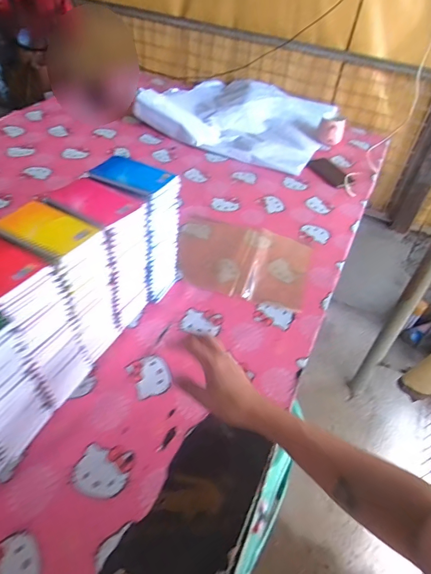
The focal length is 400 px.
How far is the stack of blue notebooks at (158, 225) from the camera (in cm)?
77.7
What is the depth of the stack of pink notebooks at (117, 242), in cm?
70.3
